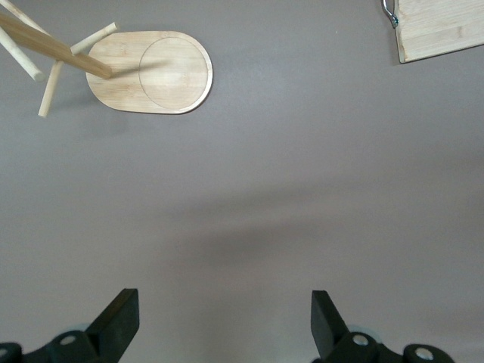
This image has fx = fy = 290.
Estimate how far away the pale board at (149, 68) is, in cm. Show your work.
Real size ≈ 13.3 cm
Endpoints: (149, 32), (149, 112)
Size in the image = 112 − 32 = 80 px
Depth = focal length × real size / size in the image = 290 × 13.3 / 80 = 48.2 cm
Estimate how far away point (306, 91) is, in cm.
51.7
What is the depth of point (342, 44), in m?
0.503
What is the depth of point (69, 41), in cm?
50.1
